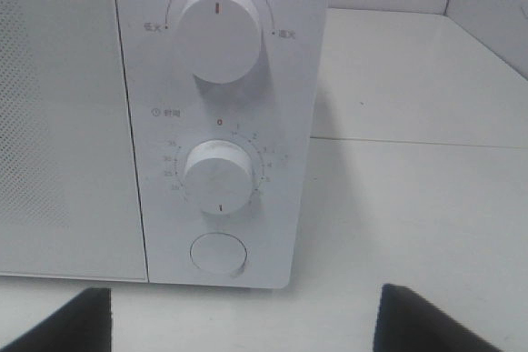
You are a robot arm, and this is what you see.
my fingertips and the round button: how far apart? Spell it out. Sixteen centimetres.
